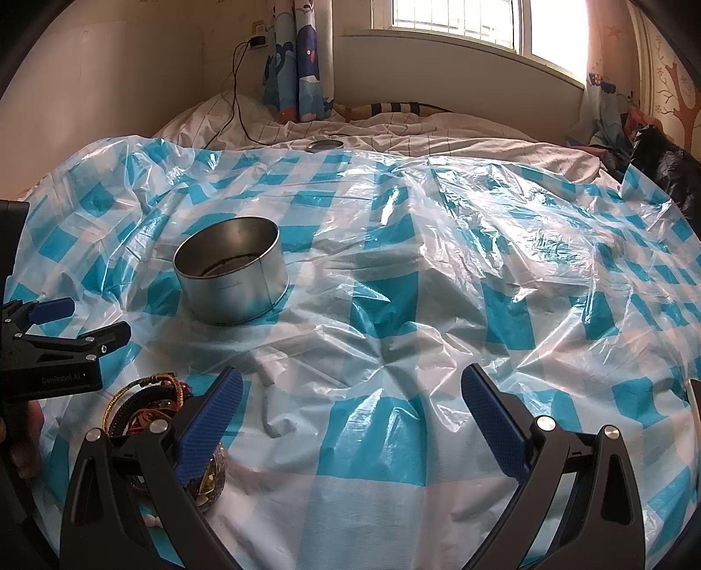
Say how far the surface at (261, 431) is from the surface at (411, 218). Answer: 0.26 meters
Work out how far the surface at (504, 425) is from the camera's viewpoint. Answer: 0.07 meters
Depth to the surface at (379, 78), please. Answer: 0.81 meters
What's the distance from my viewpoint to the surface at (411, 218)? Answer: 0.29 meters
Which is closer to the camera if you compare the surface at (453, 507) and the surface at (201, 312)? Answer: the surface at (453, 507)
